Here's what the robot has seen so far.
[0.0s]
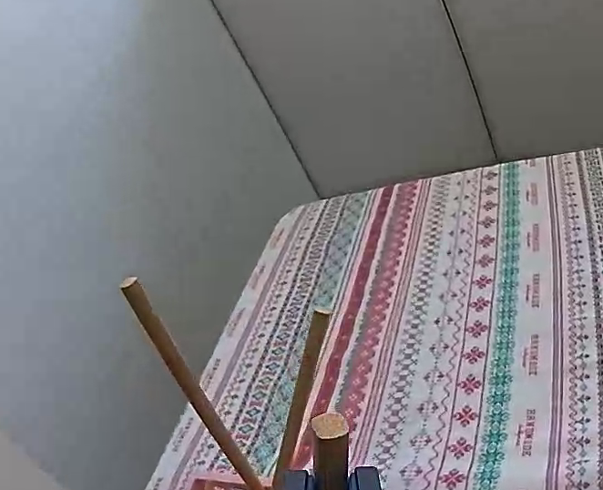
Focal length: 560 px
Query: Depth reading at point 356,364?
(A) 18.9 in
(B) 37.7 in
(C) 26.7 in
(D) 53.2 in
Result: (A)
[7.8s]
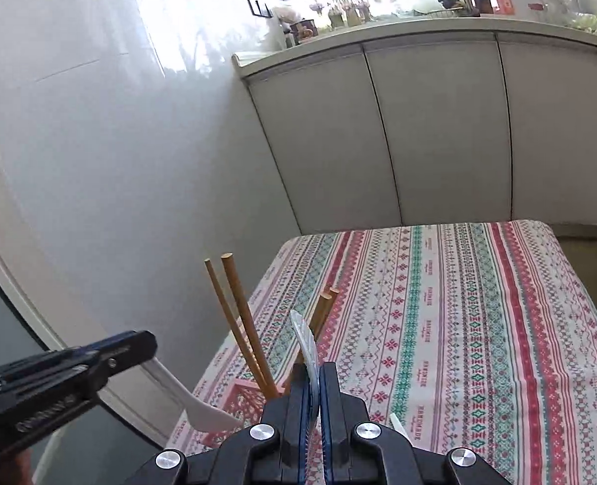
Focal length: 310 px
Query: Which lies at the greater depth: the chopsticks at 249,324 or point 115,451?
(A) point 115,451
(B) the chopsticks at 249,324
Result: (A)
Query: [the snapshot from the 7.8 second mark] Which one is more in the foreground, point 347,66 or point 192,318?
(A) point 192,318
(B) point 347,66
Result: (A)
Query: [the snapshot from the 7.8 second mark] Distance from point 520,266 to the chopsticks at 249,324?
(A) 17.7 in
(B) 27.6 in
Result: (A)
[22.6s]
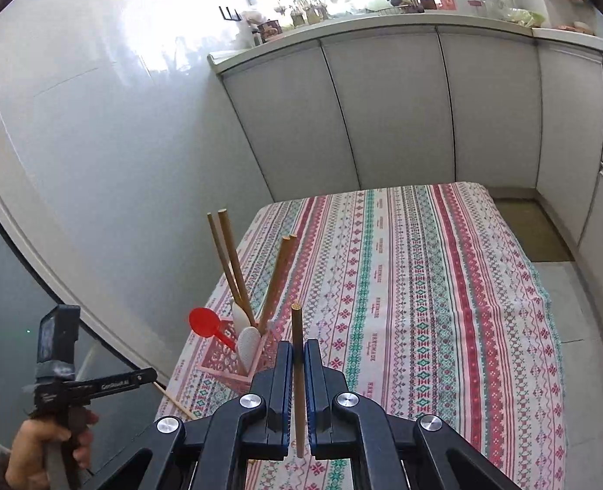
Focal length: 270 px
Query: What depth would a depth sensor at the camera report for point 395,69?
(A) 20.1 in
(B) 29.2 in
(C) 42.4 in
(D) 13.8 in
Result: (B)
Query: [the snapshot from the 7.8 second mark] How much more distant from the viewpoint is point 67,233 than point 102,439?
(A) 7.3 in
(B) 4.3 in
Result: (B)
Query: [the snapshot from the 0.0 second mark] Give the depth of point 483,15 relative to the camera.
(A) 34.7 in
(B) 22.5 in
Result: (A)
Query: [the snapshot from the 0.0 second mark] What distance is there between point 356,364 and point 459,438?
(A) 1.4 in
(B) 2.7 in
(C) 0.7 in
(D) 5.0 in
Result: (D)
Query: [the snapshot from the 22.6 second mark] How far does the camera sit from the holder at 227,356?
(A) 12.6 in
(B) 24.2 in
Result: (A)
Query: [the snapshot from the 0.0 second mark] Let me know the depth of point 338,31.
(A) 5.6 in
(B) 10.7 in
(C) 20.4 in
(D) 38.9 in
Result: (D)
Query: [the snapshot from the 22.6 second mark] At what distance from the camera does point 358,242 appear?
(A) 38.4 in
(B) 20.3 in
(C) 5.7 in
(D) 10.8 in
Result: (B)
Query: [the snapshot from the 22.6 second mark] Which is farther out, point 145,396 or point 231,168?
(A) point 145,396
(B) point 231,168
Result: (B)
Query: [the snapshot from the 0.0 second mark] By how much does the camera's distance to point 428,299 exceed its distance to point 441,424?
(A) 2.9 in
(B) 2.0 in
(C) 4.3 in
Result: (C)
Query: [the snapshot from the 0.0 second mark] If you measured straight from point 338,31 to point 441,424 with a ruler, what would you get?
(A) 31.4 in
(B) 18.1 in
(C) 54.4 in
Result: (A)
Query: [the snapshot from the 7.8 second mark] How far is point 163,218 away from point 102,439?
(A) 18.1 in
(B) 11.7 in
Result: (A)
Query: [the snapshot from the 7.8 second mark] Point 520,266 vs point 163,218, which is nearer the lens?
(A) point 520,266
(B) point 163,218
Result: (A)
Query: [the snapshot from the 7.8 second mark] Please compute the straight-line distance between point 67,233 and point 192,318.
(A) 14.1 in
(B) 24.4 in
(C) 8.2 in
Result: (A)
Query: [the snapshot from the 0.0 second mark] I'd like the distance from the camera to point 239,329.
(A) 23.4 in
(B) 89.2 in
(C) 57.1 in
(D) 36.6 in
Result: (A)
